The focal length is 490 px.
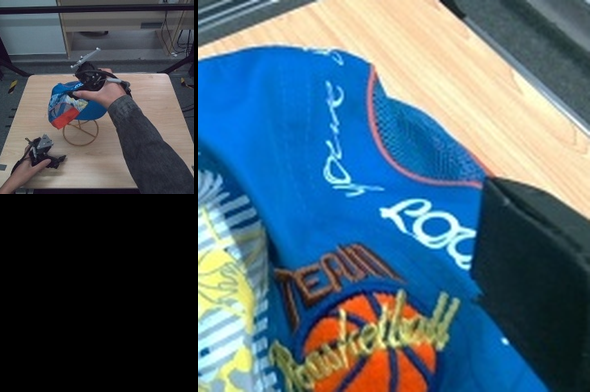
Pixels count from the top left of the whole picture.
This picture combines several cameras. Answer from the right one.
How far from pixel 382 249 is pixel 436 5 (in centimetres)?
50.7

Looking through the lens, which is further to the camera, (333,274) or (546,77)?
(546,77)

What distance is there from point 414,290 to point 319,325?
0.02 metres

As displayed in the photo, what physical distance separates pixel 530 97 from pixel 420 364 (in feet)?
1.48

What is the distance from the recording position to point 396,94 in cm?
49.2

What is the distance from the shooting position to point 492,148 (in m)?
0.48

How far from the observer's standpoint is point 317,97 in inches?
6.18

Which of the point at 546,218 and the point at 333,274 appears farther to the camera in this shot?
the point at 333,274

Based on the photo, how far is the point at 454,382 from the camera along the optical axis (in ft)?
0.40

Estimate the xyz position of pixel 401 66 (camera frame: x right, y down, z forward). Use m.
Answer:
(0.005, -0.134, 0.512)

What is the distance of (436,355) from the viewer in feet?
0.39

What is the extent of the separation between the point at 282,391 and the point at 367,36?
1.522ft

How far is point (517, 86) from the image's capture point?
0.53m

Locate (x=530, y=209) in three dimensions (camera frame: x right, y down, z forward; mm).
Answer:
(22, 2, 88)

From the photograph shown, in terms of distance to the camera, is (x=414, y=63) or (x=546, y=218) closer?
(x=546, y=218)

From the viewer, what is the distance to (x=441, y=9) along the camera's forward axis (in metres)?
0.57

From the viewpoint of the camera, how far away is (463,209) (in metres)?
0.15
